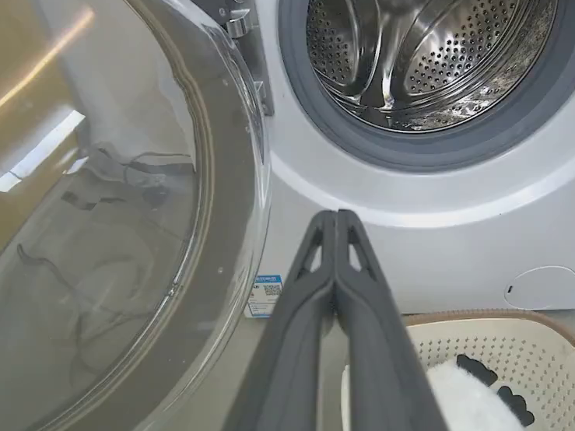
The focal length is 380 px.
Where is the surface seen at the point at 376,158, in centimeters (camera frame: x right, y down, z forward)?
(11.4, -7.2, 47.7)

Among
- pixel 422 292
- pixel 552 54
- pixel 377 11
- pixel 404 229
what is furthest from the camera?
pixel 377 11

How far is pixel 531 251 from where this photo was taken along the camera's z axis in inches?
20.30

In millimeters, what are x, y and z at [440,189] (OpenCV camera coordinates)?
(204, -34, 489)

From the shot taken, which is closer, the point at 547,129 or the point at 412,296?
the point at 547,129

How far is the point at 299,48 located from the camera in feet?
1.324

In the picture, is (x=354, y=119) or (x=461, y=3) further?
(x=461, y=3)

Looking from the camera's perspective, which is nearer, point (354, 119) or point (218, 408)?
point (354, 119)

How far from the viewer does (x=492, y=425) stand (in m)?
0.402

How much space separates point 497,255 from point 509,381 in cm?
18.9

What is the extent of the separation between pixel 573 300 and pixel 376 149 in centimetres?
43.8

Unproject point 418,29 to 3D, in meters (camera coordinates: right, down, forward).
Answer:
(0.253, -0.364, 0.700)

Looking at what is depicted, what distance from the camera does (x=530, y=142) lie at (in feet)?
1.408

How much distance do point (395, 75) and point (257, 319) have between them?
55.6 centimetres

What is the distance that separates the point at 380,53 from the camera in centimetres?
74.1

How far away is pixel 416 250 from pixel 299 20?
0.348 metres

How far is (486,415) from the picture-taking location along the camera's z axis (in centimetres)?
41.1

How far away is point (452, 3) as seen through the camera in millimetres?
661

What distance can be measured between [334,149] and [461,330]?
0.300 m

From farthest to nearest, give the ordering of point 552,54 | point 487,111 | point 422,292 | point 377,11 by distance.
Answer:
point 377,11, point 422,292, point 487,111, point 552,54

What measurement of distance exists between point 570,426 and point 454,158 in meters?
0.371

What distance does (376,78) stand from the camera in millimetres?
778

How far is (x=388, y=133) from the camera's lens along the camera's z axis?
0.473 meters
